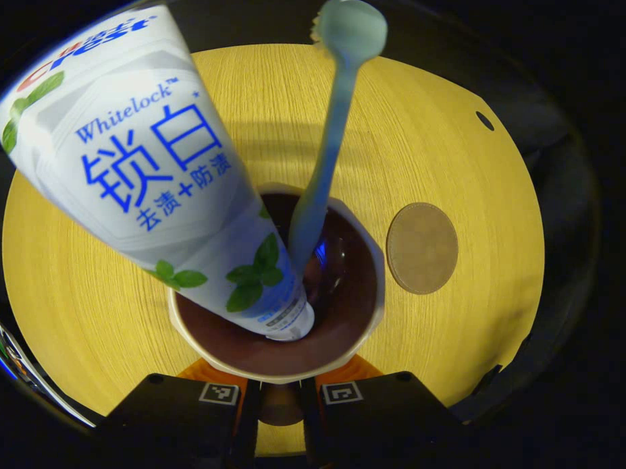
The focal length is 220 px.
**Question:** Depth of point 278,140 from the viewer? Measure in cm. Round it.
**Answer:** The camera is 22 cm from point 278,140.

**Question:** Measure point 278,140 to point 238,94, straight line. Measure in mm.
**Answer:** My estimate is 109 mm.

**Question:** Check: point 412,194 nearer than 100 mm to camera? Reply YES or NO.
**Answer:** NO

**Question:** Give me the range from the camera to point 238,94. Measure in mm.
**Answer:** Roughly 216 mm.

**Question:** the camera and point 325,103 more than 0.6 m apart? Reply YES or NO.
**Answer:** NO

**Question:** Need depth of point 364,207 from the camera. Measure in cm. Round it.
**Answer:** Roughly 22 cm from the viewpoint.

